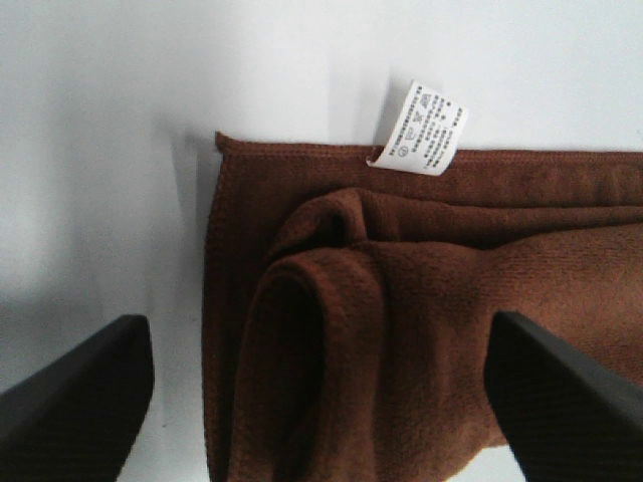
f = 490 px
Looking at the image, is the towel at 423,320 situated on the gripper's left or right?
Right
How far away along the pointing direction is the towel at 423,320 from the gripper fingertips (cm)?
Approximately 0.6 centimeters
